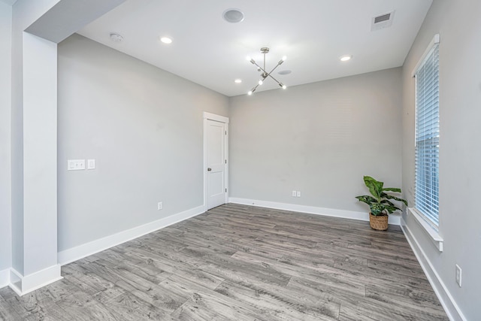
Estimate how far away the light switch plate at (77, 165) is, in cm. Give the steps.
Edges: (67, 165), (85, 164)
Physical size ~ 22.8 cm
Size in the image = sqrt((85 - 67)**2 + (165 - 164)**2) = 18 px
Focal length ~ 210 px
Distance = focal length * physical size / size in the image = 210 * 22.8 / 18 = 266.0 cm
